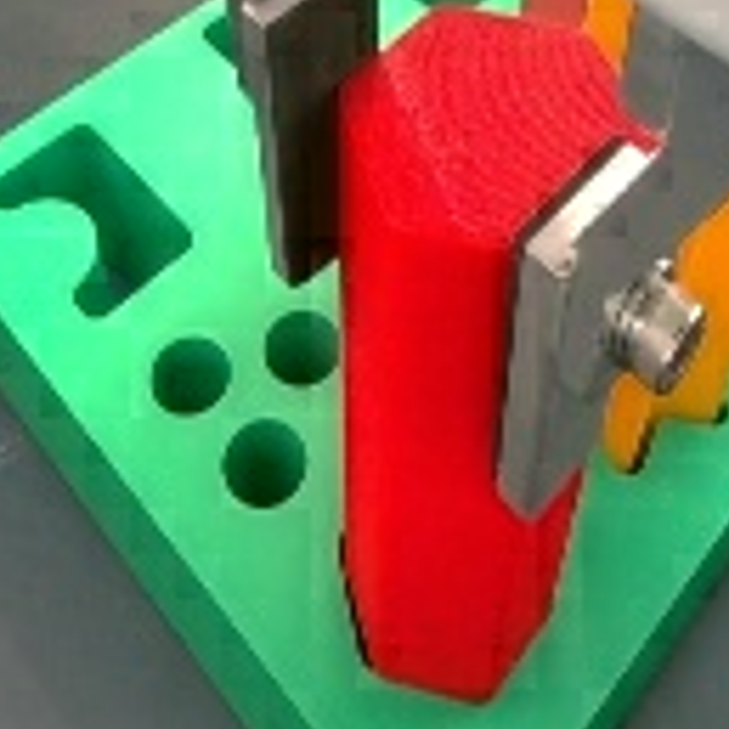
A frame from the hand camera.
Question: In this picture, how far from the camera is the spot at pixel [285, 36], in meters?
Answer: Approximately 0.140 m.

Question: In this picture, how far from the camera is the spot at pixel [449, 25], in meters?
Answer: Approximately 0.155 m.

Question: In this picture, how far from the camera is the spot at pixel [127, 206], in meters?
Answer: Approximately 0.306 m.

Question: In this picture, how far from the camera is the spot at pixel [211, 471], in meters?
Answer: Approximately 0.230 m.

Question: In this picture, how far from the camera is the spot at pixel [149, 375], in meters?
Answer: Approximately 0.246 m.

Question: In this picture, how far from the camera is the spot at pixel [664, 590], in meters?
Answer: Approximately 0.211 m.

